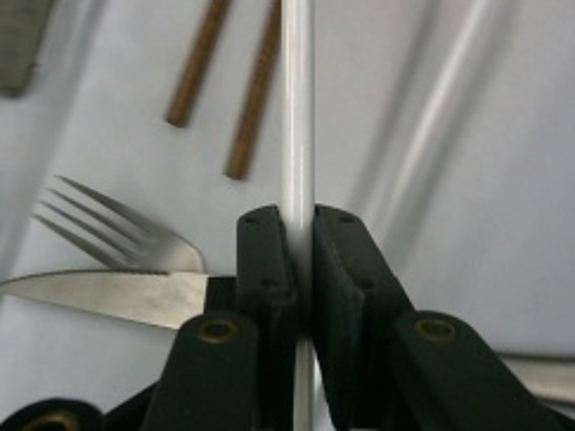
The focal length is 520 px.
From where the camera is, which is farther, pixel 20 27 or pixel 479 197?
pixel 20 27

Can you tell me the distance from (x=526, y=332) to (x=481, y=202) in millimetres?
44

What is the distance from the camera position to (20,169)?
20.6 centimetres

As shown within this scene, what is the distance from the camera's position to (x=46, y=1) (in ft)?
0.69

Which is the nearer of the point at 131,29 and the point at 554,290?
the point at 554,290

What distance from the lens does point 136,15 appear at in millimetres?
211

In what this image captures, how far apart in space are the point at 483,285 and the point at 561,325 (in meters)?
0.03

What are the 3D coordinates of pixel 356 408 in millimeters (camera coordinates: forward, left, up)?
(71, -9, -27)

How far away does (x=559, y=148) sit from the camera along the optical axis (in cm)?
17.7

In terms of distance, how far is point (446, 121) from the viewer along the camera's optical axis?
0.603 ft

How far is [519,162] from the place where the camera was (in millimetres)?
178

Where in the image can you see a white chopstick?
(296, 81)

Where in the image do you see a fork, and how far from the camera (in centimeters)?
(117, 233), 19.4 centimeters

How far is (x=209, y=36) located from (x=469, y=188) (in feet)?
0.37

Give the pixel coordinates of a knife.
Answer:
[95, 292]

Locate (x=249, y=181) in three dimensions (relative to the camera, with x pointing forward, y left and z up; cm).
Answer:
(19.1, 1.4, 1.3)

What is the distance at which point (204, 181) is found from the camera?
0.19 metres

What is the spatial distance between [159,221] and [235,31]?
81mm

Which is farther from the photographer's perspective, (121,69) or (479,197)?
(121,69)

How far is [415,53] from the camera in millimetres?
190
